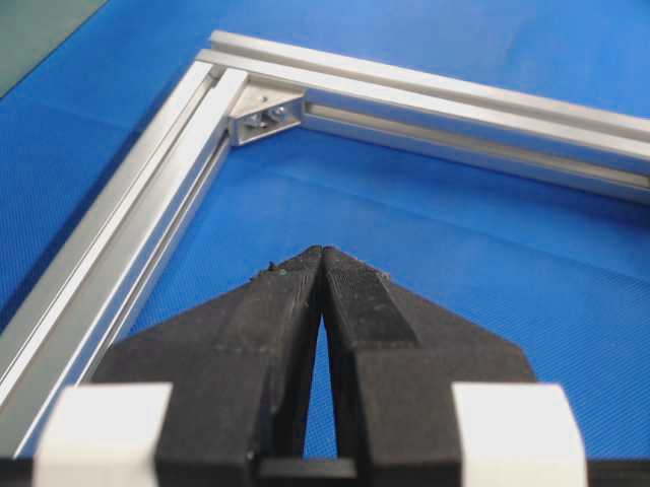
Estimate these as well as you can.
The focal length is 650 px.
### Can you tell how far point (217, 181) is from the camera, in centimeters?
31.0cm

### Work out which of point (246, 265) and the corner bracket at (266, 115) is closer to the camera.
point (246, 265)

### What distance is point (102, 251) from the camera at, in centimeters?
25.7cm

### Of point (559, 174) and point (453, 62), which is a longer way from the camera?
point (453, 62)

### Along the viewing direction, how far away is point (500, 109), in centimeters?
31.3cm

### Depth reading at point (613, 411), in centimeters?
23.9cm

